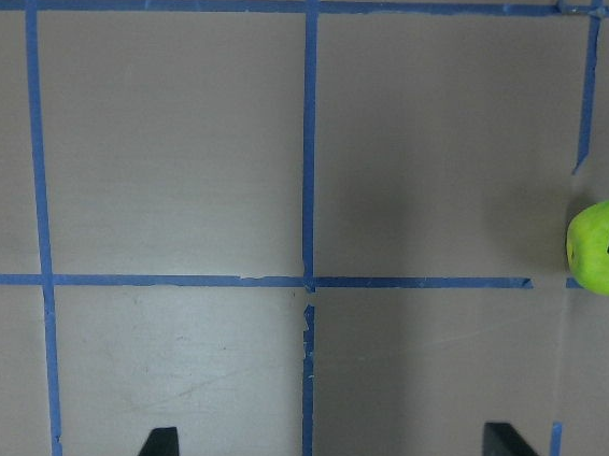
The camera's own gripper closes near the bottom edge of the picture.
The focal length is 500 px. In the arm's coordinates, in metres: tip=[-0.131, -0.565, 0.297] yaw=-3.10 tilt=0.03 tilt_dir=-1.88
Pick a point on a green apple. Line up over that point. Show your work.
Green apple: pixel (598, 259)
Going straight down, the gripper lands at: (302, 290)
Gap right in the picture ≈ 0.236 m
Gap up in the picture ≈ 0.027 m
Picture right, in the arm's axes = (cos(yaw), sin(yaw)) = (cos(-3.10), sin(-3.10)) = (-0.999, -0.042)
Picture up, in the arm's axes = (-sin(yaw), cos(yaw)) = (0.042, -0.999)
Move = gap right × picture right + gap up × picture up = 0.236 × (-0.999, -0.042) + 0.027 × (0.042, -0.999) = (-0.235, -0.037) m
New position = tip + move = (-0.131, -0.565) + (-0.235, -0.037) = (-0.366, -0.602) m
Length of the move = √((-0.235)² + (-0.037)²) = 0.238 m
Lined up before moving (within 0.02 m)? 0.238 ≥ 0.02, so no
